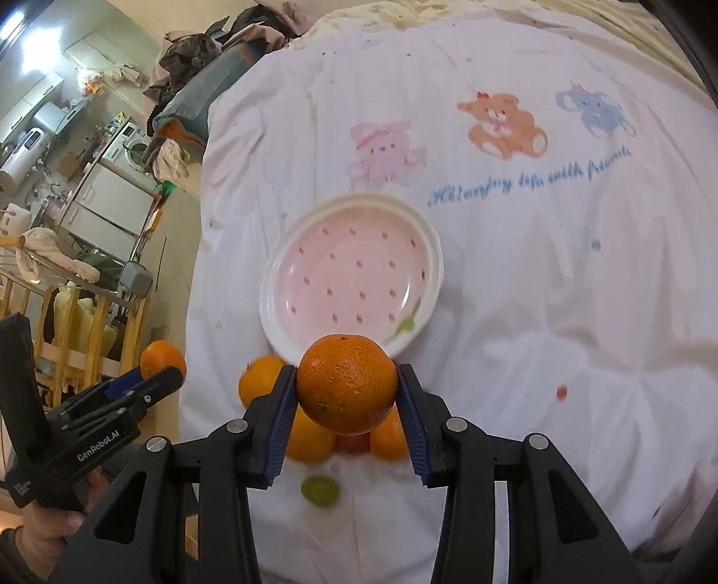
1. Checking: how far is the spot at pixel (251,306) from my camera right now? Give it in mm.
Approximately 324 mm
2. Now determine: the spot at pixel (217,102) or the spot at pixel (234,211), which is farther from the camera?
The spot at pixel (217,102)
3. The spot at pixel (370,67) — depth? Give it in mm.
Approximately 438 mm
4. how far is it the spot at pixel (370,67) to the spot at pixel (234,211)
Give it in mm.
Approximately 397 mm
